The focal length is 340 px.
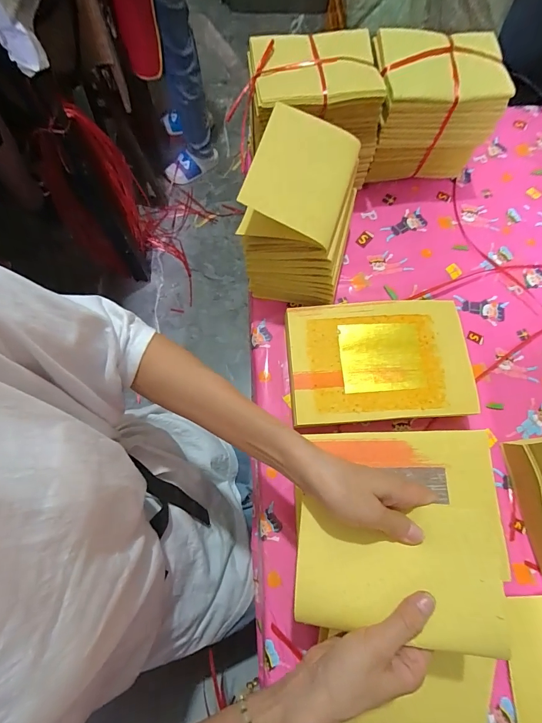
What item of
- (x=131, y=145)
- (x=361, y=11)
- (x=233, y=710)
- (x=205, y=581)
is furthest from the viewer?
(x=131, y=145)

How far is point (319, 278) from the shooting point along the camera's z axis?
0.450 metres

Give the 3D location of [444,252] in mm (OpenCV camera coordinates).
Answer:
(262, -158, 538)

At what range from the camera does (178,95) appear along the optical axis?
151.1 centimetres

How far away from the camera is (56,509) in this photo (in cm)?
20.9

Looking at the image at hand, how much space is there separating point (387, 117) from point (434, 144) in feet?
0.292

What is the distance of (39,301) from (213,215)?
4.431 ft

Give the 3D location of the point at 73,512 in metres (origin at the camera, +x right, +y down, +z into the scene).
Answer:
(-0.133, 0.103, 0.222)

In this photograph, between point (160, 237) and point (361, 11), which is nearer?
point (361, 11)

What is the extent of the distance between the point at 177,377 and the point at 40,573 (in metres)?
0.178

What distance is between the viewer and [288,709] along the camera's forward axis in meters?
0.225

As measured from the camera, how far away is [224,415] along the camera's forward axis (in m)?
0.308

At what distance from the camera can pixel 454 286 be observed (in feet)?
1.677

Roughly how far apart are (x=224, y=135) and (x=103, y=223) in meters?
0.751

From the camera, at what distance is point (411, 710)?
11.55 inches

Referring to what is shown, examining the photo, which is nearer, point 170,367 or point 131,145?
point 170,367

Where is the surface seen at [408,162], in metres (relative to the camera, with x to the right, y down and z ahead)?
(0.205, -0.289, 0.549)

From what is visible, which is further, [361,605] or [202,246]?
[202,246]

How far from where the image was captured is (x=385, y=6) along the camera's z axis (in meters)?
0.640

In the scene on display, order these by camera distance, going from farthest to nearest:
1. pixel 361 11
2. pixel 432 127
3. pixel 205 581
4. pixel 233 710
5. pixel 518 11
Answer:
pixel 518 11, pixel 361 11, pixel 432 127, pixel 205 581, pixel 233 710

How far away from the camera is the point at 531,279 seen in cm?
52.0

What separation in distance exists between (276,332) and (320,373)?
0.096 meters

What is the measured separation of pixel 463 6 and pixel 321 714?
923 mm
